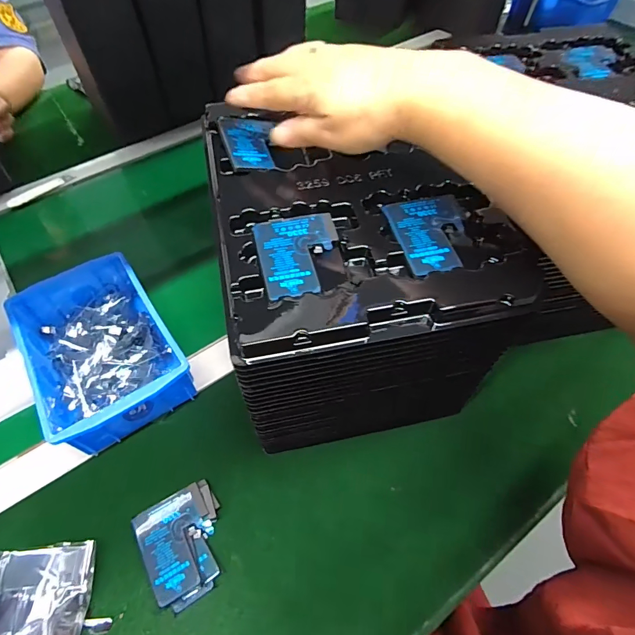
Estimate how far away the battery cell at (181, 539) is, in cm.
32.5
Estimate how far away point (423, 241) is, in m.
0.280
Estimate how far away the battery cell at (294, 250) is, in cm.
27.4
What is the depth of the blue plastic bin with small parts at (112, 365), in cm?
40.8
